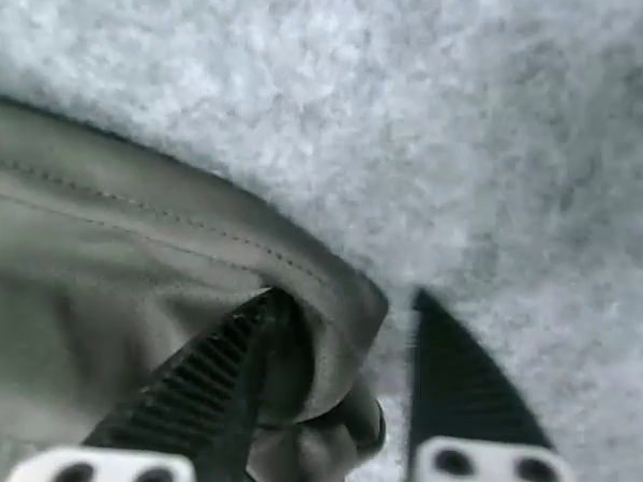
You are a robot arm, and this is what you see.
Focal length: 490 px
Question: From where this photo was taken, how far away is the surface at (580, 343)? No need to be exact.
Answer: The surface at (580, 343) sits 130 mm from the camera.

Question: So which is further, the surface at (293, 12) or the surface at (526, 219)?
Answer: Between the surface at (293, 12) and the surface at (526, 219), the more distant from the lens is the surface at (526, 219).

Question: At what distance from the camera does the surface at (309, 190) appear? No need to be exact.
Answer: Seen from the camera, the surface at (309, 190) lies at a depth of 107 mm.

